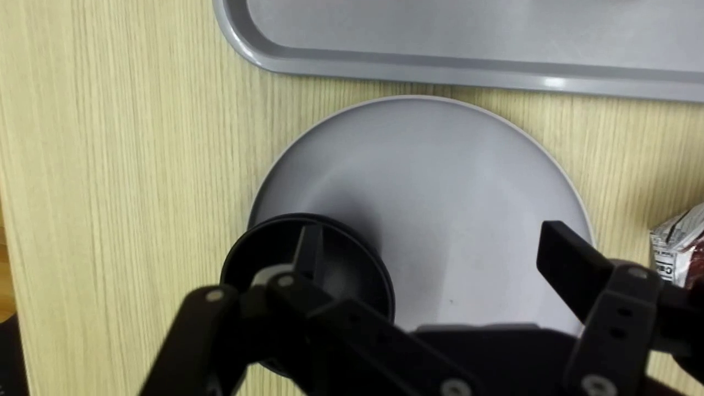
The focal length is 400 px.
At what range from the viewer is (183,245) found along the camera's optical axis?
1.157 ft

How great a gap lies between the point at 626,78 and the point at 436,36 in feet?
0.412

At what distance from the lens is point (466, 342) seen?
89 mm

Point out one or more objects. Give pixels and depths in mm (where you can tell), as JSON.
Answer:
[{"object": "plate", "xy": [451, 181], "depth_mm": 300}, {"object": "bowl", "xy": [352, 275]}]

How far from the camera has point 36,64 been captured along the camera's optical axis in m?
0.345

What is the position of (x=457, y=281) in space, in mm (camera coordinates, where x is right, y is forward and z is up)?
(80, 313, -68)

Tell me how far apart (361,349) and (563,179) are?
24.5cm

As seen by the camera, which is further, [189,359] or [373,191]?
[373,191]

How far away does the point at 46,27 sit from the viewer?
337 mm

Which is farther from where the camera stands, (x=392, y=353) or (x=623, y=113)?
(x=623, y=113)

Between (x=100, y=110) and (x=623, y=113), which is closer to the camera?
(x=623, y=113)

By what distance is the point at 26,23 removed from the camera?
0.340 meters

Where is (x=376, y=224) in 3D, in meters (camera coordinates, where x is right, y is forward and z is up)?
(0.016, 0.316, -0.024)

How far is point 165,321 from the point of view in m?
0.370

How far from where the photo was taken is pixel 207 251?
35.0 centimetres

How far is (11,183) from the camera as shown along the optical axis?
1.220 feet

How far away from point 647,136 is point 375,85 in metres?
0.191

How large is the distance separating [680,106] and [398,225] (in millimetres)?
207
